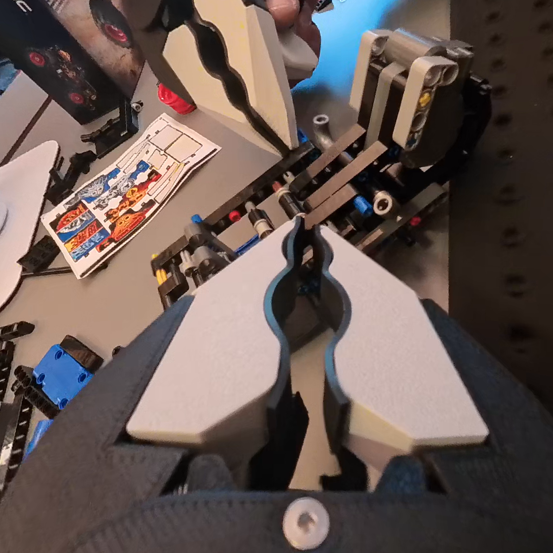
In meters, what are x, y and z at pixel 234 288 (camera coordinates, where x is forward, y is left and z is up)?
(0.099, 0.010, -0.003)

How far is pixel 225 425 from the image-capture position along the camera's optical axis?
0.067 meters

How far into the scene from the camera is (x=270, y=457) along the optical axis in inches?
6.47

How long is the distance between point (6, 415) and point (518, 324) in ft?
0.964

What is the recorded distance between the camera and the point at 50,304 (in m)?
0.297

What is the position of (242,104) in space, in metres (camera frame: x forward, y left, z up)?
(0.183, 0.015, 0.085)

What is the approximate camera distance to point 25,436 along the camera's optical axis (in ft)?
0.791

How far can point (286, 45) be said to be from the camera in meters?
0.192

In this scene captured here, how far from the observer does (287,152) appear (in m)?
0.175

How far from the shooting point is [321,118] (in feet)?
0.602

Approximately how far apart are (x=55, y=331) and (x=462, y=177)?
27.9cm

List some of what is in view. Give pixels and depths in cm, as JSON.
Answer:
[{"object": "grey table", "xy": [96, 300], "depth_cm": 27.4}, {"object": "half-built chassis", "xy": [351, 176], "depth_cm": 14.8}, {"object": "sticker sheet", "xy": [125, 195], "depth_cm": 32.3}]

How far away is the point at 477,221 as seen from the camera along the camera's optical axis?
154mm

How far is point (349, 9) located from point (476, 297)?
292mm
